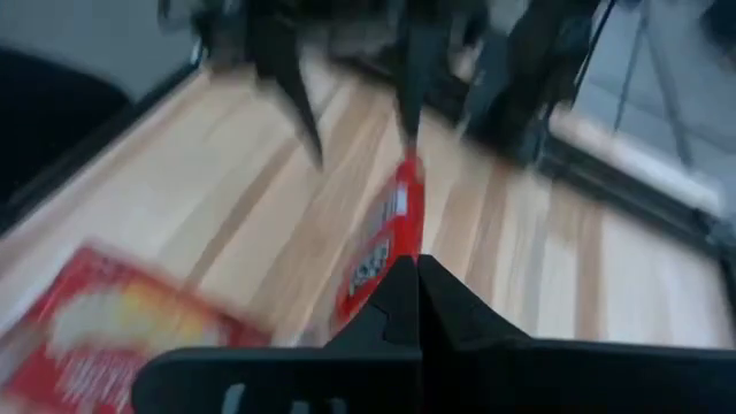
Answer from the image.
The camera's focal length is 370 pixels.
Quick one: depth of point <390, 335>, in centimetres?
Roughly 6.3 centimetres.

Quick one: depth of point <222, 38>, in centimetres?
Roughly 21.6 centimetres.

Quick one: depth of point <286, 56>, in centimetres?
Roughly 22.6 centimetres.

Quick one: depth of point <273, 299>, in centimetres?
Roughly 31.7 centimetres.

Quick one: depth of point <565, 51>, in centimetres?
Roughly 40.1 centimetres.

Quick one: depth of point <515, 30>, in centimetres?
Roughly 42.7 centimetres.

